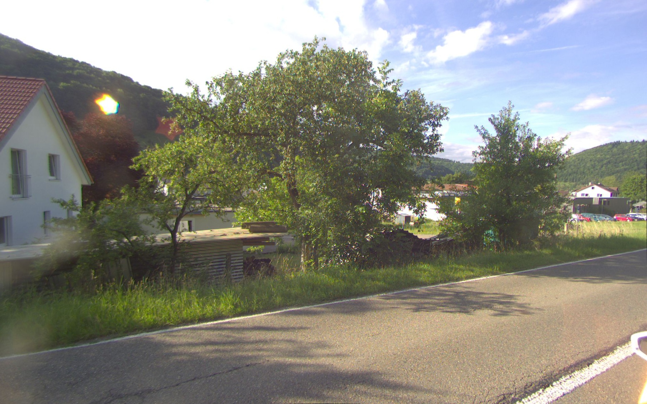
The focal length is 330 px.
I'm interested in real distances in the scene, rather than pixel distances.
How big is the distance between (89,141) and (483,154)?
27249mm

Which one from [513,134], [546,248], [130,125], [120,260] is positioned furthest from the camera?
[130,125]

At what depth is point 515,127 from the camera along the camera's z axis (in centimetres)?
1207

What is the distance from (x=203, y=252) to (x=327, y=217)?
311 cm

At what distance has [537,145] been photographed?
1130cm

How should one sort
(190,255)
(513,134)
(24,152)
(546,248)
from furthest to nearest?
(24,152) > (513,134) > (546,248) > (190,255)

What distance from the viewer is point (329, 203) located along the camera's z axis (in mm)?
8813

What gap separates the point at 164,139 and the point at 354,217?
15.1 ft

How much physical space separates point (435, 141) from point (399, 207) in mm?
4505

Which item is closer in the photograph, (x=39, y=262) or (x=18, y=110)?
(x=39, y=262)

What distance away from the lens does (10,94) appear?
592 inches

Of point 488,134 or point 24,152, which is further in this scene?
point 24,152

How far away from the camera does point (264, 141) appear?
11749 millimetres

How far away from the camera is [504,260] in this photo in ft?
27.7

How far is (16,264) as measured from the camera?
613 cm

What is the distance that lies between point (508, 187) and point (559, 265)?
13.6 ft

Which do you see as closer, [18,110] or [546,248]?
[546,248]

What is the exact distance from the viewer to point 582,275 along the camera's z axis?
7.06 metres

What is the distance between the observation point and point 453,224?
39.0ft

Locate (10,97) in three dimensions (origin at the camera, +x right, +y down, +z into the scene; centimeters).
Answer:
(-1420, -461, 1494)

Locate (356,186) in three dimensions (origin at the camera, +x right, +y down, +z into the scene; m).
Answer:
(0.89, -0.50, 9.77)

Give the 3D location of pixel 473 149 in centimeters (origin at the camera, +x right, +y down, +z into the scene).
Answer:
(611, -217, 1373)

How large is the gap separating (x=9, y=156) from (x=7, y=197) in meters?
2.15
